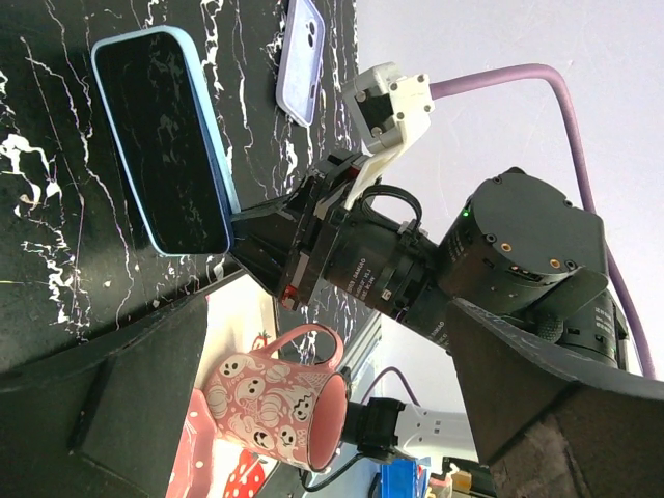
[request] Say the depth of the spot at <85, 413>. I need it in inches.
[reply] 3.0 inches.
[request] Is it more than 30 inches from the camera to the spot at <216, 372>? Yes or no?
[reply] No.
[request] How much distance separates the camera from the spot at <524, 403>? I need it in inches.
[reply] 3.5 inches.
